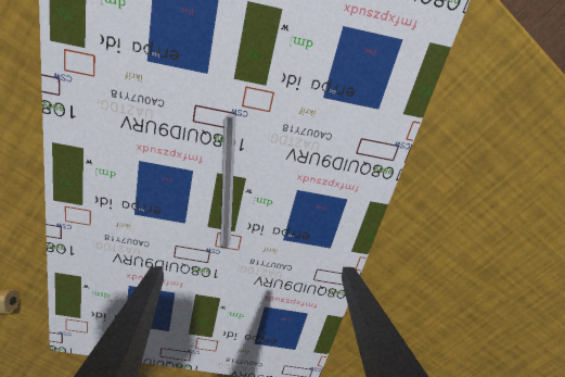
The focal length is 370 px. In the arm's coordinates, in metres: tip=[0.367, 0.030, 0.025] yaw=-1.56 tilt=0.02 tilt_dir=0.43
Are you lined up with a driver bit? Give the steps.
Driver bit: pixel (228, 178)
Going straight down, the gripper lands at: (255, 178)
Error right in the picture ≈ -0.012 m
Error up in the picture ≈ 0.001 m
Picture right, in the arm's axes = (cos(yaw), sin(yaw)) = (cos(-1.56), sin(-1.56)) = (0.011, -1.000)
Picture up, in the arm's axes = (-sin(yaw), cos(yaw)) = (1.000, 0.011)
Move = error right · picture right + error up · picture up = -0.012 · (0.011, -1.000) + 0.001 · (1.000, 0.011) = (0.001, 0.012) m
New position = tip + move = (0.367, 0.030) + (0.001, 0.012) = (0.368, 0.042) m
Length of the move = √(0.001² + 0.012²) = 0.012 m
Lined up (within 0.02 m)? 0.012 < 0.02, so yes
